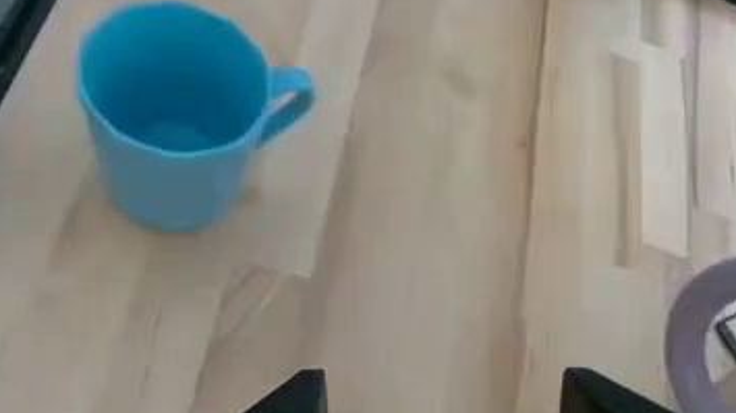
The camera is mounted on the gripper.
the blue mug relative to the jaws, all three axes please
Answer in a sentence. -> From the current fingertip position, the blue mug is reached by moving 12.3cm left, 1.7cm up and 28.9cm forward.
